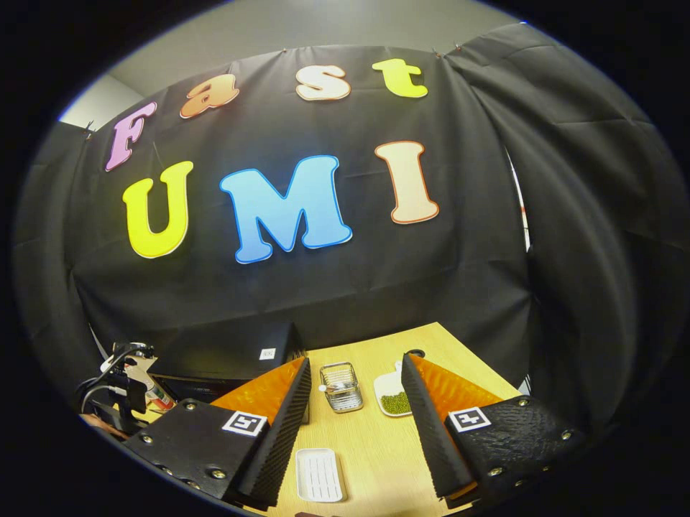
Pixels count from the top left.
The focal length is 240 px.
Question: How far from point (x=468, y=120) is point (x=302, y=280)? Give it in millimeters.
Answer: Roughly 882 millimeters.

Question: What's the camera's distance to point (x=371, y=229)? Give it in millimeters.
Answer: Roughly 660 millimeters.

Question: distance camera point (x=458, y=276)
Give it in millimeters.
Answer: Roughly 696 millimeters.

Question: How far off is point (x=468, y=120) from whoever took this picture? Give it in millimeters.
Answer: Roughly 622 millimeters.

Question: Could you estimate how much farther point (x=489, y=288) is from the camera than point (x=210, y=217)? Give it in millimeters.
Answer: Roughly 105 millimeters.

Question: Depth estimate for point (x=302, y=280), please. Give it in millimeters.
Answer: Roughly 643 millimeters.

